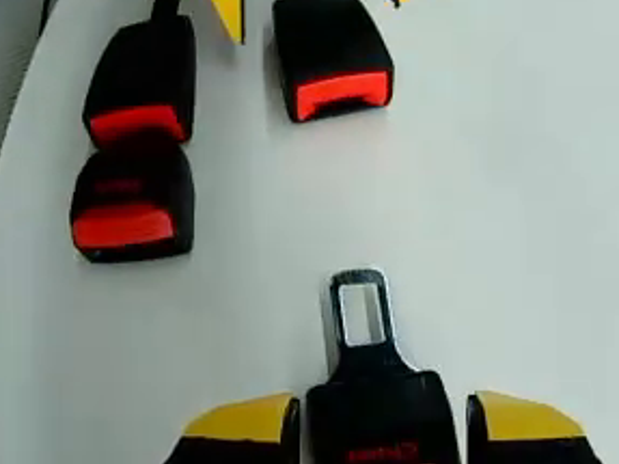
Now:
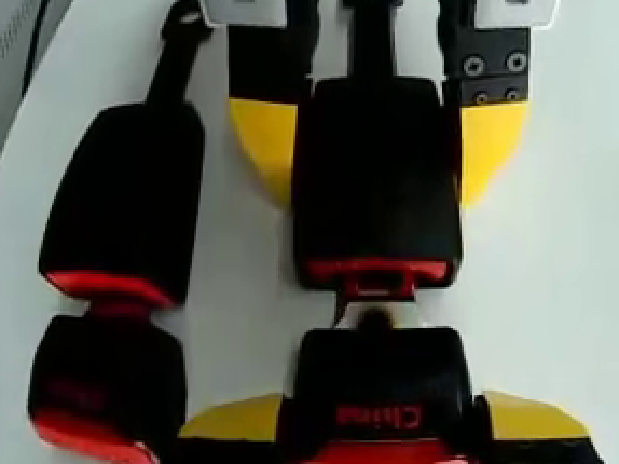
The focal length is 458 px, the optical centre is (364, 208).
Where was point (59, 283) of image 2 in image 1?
[96, 131]
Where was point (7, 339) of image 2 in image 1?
[38, 206]
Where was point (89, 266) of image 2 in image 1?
[123, 105]
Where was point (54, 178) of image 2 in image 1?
[75, 90]
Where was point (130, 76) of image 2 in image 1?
[128, 20]
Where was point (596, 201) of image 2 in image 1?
[474, 59]
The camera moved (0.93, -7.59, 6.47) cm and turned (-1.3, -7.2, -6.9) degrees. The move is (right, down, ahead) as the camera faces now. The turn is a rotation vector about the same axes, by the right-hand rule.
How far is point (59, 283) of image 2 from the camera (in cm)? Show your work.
Same point in image 1: (96, 131)
Lens distortion: too large to triangulate
Depth ≈ 12.3 cm
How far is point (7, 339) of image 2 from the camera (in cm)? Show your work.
Same point in image 1: (38, 206)
Lens distortion: too large to triangulate
Depth ≈ 13.8 cm
